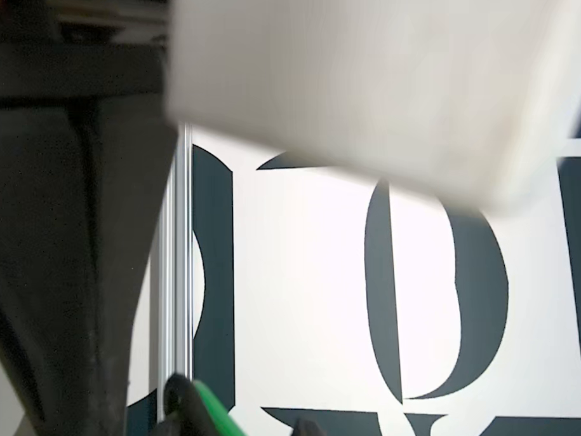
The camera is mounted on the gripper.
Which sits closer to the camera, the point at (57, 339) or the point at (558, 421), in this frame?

point at (57, 339)

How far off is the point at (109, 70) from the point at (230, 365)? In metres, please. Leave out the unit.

0.405

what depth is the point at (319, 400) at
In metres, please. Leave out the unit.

0.442

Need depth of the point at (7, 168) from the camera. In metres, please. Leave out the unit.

0.063

